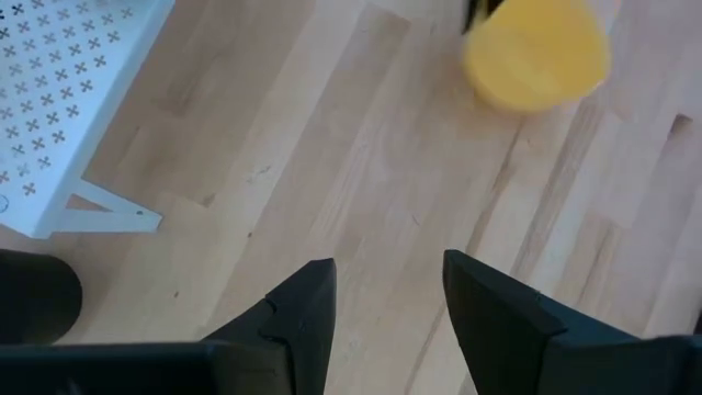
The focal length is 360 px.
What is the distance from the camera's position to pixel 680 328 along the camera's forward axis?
0.335 meters

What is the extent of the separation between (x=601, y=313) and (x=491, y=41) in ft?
0.893

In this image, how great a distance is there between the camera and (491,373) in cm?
7.7

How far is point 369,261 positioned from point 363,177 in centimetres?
7.9

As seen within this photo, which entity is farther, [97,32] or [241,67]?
[241,67]

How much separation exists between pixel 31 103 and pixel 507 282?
0.252 meters

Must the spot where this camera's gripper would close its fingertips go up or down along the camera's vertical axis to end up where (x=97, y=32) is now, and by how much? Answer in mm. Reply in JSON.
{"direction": "up", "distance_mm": 115}

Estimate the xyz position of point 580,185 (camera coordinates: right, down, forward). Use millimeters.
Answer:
(221, -15, 343)

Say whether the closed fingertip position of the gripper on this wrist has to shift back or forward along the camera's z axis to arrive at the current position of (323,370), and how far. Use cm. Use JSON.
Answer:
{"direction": "back", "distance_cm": 2.5}

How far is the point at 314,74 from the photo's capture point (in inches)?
13.47

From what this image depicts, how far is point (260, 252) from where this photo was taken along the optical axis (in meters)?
0.327

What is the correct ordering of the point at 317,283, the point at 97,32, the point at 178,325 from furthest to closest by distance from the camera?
the point at 178,325, the point at 97,32, the point at 317,283

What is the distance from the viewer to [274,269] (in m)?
0.326

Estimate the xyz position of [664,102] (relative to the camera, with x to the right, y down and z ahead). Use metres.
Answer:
(0.312, -0.099, 0.353)

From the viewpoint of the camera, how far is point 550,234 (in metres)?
0.338

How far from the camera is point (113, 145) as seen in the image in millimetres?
330

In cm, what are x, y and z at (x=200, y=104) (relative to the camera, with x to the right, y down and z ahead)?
(-14.6, -9.1, 33.6)

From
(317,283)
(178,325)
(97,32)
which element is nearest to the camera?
(317,283)

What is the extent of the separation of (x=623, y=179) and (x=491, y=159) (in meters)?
0.133

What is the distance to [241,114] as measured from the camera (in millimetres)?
336

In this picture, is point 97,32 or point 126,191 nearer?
point 97,32

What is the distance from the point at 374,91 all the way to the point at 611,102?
23.8cm

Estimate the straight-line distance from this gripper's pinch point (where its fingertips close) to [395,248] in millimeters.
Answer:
225

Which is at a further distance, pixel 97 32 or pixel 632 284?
pixel 632 284

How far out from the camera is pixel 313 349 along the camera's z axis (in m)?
0.075

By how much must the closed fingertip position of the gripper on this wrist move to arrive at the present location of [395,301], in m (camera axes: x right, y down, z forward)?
(0.028, 0.073, 0.218)

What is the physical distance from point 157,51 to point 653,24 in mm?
497
